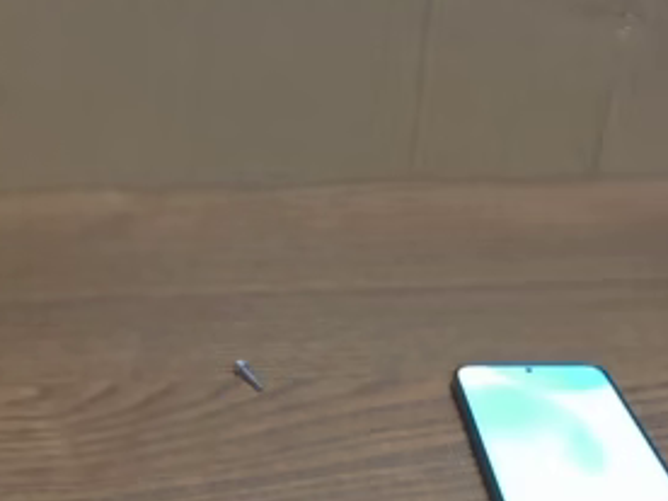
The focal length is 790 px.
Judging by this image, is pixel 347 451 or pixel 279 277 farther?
pixel 279 277

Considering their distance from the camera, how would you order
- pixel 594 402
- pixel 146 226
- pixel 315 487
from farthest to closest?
1. pixel 146 226
2. pixel 594 402
3. pixel 315 487

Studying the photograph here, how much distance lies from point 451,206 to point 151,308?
0.826ft

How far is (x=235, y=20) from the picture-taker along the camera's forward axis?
562 mm

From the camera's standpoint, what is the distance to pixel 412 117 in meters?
0.616

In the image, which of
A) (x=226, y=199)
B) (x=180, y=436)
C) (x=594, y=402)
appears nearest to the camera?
(x=180, y=436)

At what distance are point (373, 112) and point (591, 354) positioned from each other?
0.842 ft

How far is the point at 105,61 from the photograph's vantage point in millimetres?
557

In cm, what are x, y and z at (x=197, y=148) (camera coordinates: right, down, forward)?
(-10.6, -7.7, 59.7)

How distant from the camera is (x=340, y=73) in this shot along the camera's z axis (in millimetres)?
591

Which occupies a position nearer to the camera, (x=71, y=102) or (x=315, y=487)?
(x=315, y=487)

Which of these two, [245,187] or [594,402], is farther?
[245,187]

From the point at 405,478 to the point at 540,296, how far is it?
7.34 inches

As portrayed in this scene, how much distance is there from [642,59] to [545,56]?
73 mm

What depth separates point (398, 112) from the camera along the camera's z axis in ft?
2.009

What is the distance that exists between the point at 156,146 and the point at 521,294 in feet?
0.935

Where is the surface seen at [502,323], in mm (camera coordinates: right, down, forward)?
(92, 41, 460)

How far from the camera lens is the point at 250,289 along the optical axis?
47.8cm

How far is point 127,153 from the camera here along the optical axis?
589mm

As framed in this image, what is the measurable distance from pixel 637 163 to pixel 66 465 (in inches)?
20.16

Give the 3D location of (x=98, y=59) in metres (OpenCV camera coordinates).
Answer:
(-0.170, -0.138, 0.555)

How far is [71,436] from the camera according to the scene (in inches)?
13.78

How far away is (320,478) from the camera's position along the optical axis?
0.340 m
